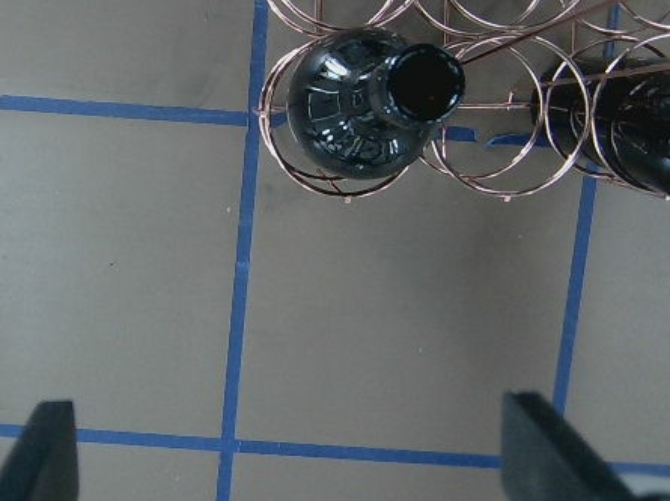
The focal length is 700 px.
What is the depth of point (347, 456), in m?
0.511
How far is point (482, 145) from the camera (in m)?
0.485
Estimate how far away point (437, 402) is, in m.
0.506
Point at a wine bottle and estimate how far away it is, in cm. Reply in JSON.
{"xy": [371, 94], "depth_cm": 25.0}
